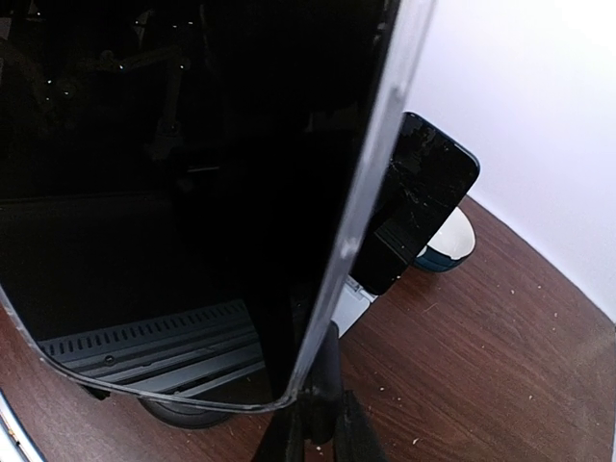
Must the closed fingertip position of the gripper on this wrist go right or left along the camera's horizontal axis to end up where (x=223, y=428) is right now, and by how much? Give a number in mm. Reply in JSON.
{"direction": "left", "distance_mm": 78}

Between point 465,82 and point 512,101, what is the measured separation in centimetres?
9.3

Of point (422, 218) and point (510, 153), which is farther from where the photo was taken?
point (510, 153)

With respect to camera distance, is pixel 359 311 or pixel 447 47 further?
pixel 447 47

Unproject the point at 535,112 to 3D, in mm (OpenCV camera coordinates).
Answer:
(390, -205, 455)

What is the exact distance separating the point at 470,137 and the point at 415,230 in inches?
16.62

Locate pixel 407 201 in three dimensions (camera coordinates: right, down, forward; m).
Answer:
(0.069, -0.020, 0.232)

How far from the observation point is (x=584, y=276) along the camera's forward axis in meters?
0.521

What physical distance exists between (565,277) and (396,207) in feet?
1.779

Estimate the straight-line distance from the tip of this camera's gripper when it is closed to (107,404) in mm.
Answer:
239

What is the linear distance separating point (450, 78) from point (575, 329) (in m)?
0.511

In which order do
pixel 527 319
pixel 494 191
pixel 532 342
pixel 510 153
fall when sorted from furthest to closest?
pixel 494 191 > pixel 510 153 > pixel 527 319 > pixel 532 342

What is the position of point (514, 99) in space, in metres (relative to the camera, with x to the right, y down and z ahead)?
(0.354, -0.227, 0.467)

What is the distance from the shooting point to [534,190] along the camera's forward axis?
0.520m

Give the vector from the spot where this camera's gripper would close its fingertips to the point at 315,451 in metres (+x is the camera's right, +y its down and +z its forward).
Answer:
(0.000, 0.143, 0.151)

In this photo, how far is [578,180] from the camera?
457 mm

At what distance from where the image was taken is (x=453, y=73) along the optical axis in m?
0.508

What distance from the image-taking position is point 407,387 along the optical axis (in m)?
0.306

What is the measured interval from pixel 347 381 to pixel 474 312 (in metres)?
0.215

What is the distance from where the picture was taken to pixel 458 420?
29.2 centimetres

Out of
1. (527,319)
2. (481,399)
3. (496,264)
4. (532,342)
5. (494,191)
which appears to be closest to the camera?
(481,399)

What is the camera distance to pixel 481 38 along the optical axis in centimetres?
44.7

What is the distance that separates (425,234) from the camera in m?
0.232

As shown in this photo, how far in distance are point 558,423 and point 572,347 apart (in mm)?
152

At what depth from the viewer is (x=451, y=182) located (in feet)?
0.683

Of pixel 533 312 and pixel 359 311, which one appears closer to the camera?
pixel 359 311

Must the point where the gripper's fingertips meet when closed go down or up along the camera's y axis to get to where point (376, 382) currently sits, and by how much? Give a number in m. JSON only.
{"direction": "down", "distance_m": 0.101}
